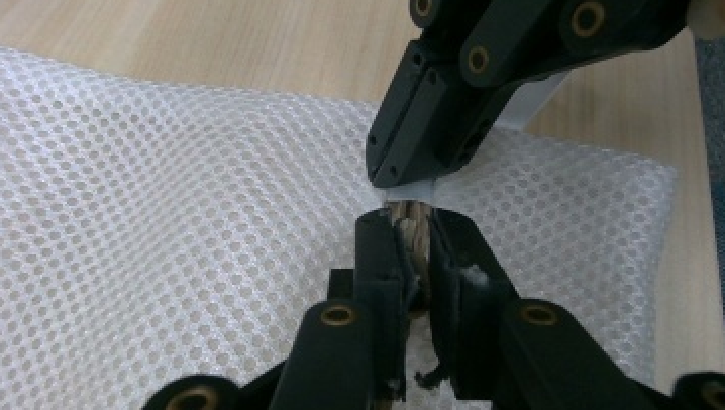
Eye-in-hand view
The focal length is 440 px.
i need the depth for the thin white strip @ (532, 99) 127 mm
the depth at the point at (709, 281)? 118 mm
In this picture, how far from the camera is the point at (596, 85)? 143 mm
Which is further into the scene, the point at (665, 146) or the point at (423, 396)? The point at (665, 146)
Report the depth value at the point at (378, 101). 137 mm
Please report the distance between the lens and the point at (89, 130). 141 mm
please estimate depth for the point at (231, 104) 142 mm
